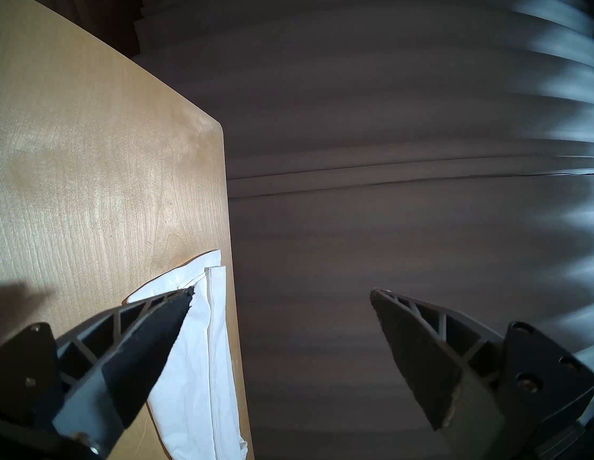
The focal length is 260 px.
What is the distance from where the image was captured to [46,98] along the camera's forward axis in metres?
0.17

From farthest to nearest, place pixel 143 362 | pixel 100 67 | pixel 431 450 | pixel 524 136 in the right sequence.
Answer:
pixel 431 450
pixel 524 136
pixel 100 67
pixel 143 362

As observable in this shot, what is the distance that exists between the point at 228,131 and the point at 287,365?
1.02m

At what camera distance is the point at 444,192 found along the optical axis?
0.95m

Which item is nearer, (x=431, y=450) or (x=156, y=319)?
(x=156, y=319)

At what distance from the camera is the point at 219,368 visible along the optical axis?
43.2cm

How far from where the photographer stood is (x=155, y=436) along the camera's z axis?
26.5 cm

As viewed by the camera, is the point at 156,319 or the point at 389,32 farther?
the point at 389,32

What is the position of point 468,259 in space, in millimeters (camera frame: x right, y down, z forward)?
(652, 116, 941)

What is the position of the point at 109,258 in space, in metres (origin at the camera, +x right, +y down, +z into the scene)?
(-0.189, 0.029, 0.239)

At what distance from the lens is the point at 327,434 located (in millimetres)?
1042

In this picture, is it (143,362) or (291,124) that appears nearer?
(143,362)

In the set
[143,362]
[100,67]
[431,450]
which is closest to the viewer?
[143,362]

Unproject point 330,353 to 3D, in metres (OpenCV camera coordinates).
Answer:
(0.137, 0.499, 1.027)

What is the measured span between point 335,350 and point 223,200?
2.654 feet

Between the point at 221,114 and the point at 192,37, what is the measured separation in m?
0.43

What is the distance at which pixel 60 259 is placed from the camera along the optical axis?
0.19 metres

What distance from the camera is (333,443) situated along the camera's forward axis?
104.0cm

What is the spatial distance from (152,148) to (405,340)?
34.6 centimetres

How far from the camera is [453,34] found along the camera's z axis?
90.1 cm

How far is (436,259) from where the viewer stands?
95.9 centimetres

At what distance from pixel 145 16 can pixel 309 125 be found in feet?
3.72

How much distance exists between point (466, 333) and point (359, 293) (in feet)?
3.20
